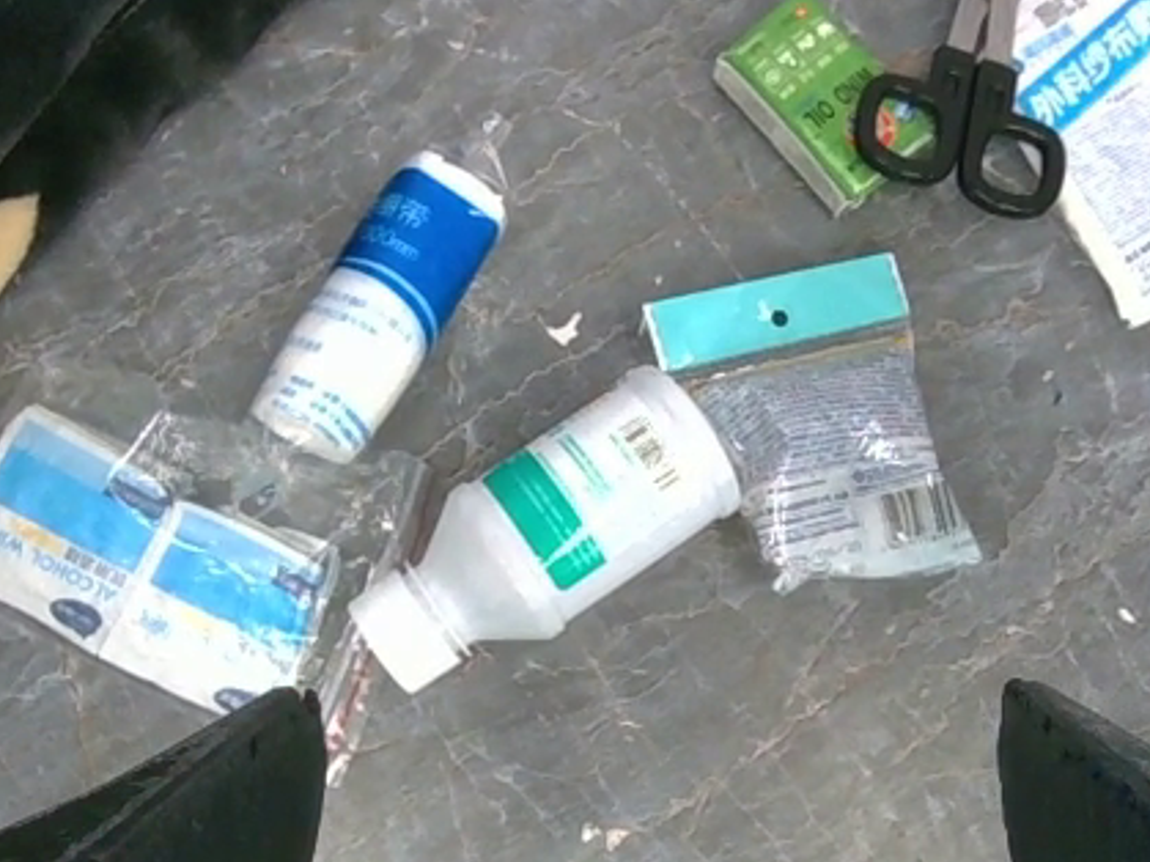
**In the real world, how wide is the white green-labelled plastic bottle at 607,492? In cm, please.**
~4.2 cm

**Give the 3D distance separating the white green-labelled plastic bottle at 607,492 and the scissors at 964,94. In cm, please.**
~15.9 cm

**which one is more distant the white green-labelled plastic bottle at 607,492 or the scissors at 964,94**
The scissors

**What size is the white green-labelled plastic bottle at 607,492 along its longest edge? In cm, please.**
~9.9 cm

